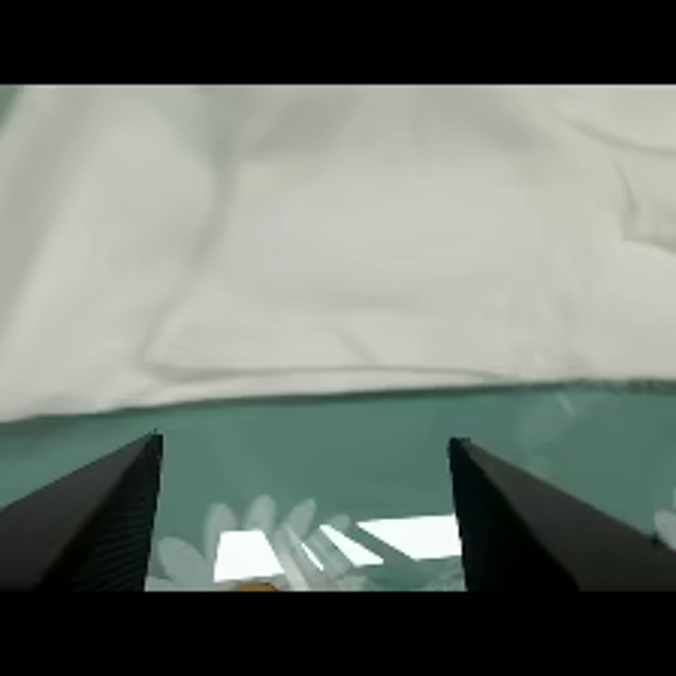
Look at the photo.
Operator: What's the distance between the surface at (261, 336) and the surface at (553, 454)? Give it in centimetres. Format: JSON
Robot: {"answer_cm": 17.9}
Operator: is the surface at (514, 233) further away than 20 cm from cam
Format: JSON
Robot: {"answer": true}
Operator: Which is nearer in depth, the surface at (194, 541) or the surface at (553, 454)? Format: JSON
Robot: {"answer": "surface at (194, 541)"}
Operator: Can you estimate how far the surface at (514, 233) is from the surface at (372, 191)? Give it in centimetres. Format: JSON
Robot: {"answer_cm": 7.5}
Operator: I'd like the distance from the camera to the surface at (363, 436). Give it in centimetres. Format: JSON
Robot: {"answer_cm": 30.9}
